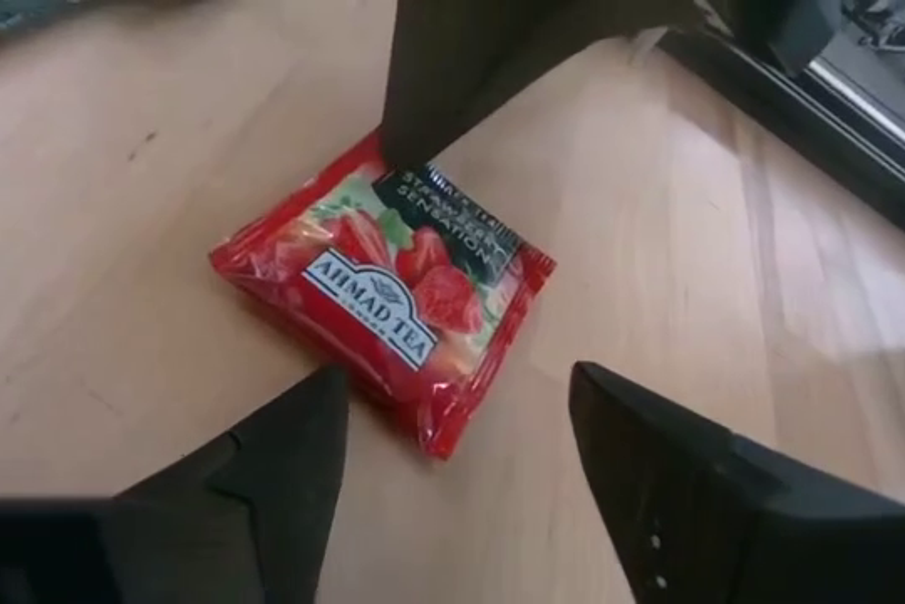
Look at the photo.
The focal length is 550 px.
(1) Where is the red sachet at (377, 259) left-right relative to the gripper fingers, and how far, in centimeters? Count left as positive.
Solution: 1.5
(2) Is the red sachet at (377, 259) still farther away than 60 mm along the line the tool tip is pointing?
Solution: nope
